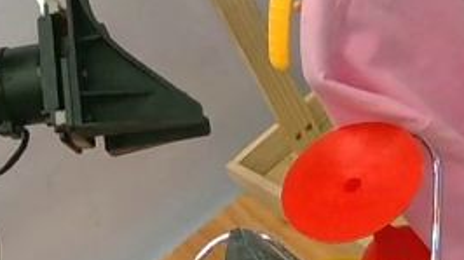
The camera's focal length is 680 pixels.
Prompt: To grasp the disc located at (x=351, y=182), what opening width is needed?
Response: 7.4 cm

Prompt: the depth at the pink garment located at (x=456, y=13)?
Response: I'd say 35.4 cm.

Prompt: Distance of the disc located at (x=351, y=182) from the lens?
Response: Estimated at 35.0 cm.

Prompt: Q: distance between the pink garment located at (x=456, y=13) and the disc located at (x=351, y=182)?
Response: Best guess: 10.5 cm.

